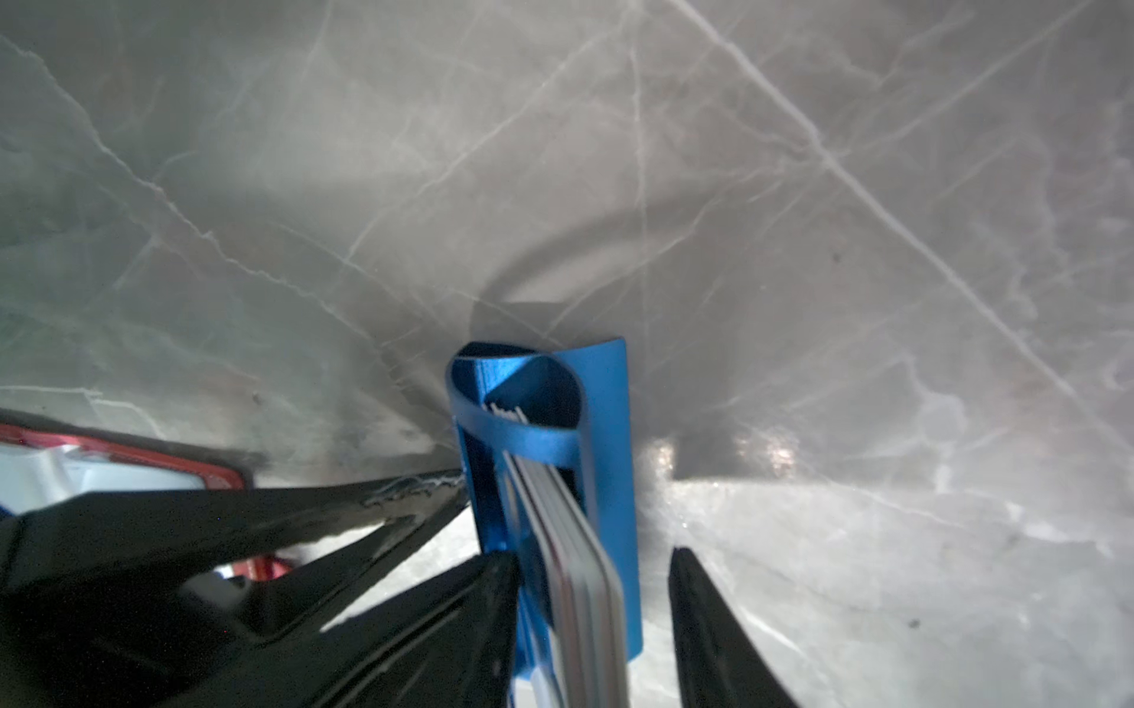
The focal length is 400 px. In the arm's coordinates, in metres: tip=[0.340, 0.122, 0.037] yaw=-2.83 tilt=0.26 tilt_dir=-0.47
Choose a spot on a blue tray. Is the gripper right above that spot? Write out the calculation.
Blue tray: at (607, 416)
Where the gripper would land: (586, 571)
Error right in the picture ~ 0.002 m
Error up in the picture ~ 0.028 m
Picture right, in the arm's axes = (cos(yaw), sin(yaw)) = (cos(-2.83), sin(-2.83)) = (-0.952, -0.307)
Picture up, in the arm's axes = (-sin(yaw), cos(yaw)) = (0.307, -0.952)
Move = error right * picture right + error up * picture up = 0.002 * (-0.952, -0.307) + 0.028 * (0.307, -0.952) = (0.007, -0.027) m
Target = tip + move = (0.340, 0.122) + (0.007, -0.027) = (0.347, 0.095) m
Distance to move = sqrt(0.007**2 + (-0.027)**2) = 0.028 m
Lined up (within 0.02 m)? 0.028 >= 0.02, so no
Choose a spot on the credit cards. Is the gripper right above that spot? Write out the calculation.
Credit cards: at (576, 589)
Where the gripper would land: (586, 571)
Error right in the picture ~ 0.002 m
Error up in the picture ~ 0.017 m, after correcting for the viewing angle (in raw pixels, the point is below the landing spot)
Picture right, in the arm's axes = (cos(yaw), sin(yaw)) = (cos(-2.83), sin(-2.83)) = (-0.952, -0.307)
Picture up, in the arm's axes = (-sin(yaw), cos(yaw)) = (0.307, -0.952)
Move = error right * picture right + error up * picture up = 0.002 * (-0.952, -0.307) + 0.017 * (0.307, -0.952) = (0.003, -0.017) m
Target = tip + move = (0.340, 0.122) + (0.003, -0.017) = (0.343, 0.105) m
Distance to move = sqrt(0.003**2 + (-0.017)**2) = 0.017 m
Lined up (within 0.02 m)? 0.017 < 0.02, so yes
